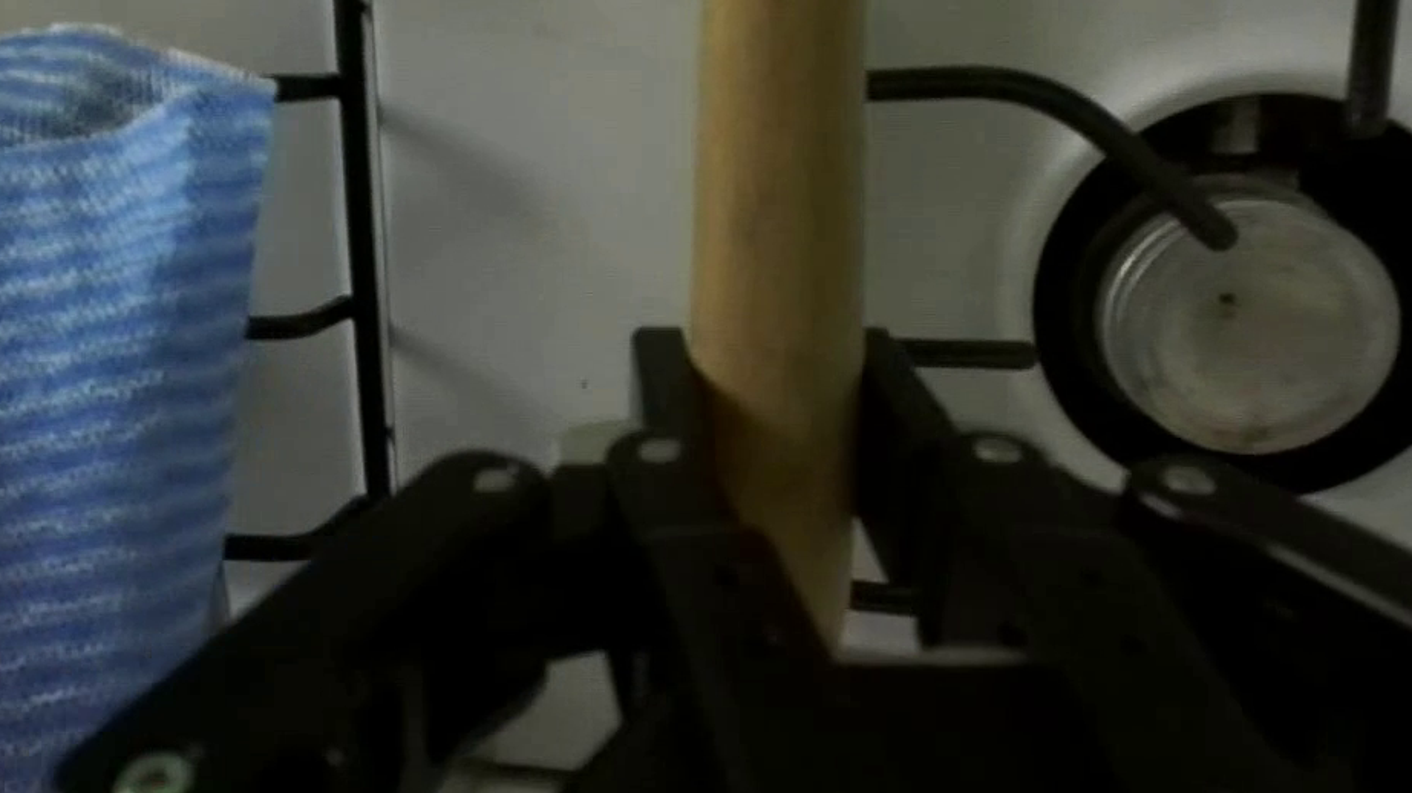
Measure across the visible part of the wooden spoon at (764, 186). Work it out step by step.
Real span ~ 2.2 cm
Edges: (694, 186), (862, 187)
Apparent span = sqrt((862 - 694)**2 + (187 - 186)**2) = 168 px
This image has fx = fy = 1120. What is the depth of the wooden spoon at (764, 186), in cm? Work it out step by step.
Distance from the camera = focal length * real span / apparent span = 1120 * 2.2 / 168 = 14.7 cm
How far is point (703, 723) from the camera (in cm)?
7.8
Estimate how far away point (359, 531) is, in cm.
11.1
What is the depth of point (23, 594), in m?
0.17
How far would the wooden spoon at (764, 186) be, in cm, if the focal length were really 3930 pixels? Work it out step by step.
Distance from the camera = focal length * real span / apparent span = 3930 * 2.2 / 168 = 51.5 cm
